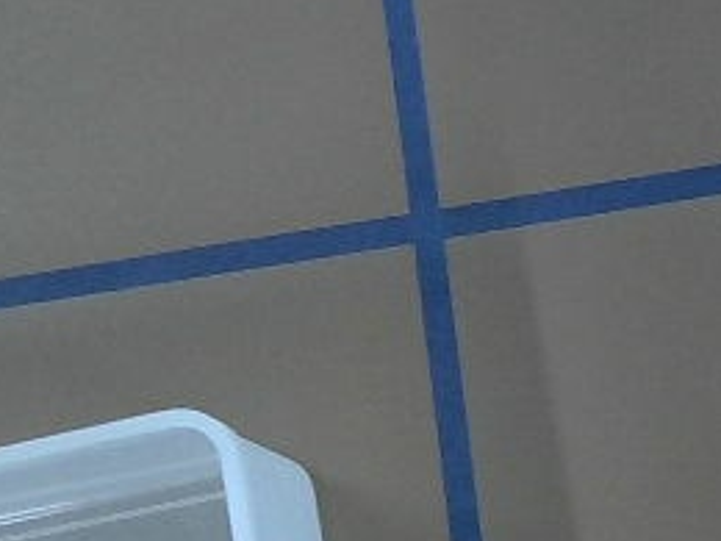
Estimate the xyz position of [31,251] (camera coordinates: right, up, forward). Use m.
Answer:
(-0.102, 0.005, 0.430)

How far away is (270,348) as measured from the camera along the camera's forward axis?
41.1cm

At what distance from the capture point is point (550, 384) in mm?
393

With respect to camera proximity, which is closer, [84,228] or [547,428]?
[547,428]

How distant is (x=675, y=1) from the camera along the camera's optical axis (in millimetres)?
404

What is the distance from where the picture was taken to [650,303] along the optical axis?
391 mm

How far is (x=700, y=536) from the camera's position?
37.7cm

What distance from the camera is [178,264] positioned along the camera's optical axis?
421 millimetres

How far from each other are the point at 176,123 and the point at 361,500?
0.134 meters

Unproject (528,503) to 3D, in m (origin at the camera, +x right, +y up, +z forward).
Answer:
(0.051, -0.071, 0.389)

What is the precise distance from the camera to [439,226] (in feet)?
1.335

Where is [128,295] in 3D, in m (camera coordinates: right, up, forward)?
(-0.072, -0.008, 0.422)

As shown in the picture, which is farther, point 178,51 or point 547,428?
point 178,51

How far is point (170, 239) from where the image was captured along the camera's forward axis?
42.2cm

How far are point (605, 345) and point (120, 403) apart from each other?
152 mm

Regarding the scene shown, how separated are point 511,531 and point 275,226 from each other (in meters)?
0.121

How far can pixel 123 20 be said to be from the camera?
0.437 metres

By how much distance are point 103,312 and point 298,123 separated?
0.085m

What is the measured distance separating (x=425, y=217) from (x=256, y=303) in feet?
0.195

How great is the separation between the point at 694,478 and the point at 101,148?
0.214 m
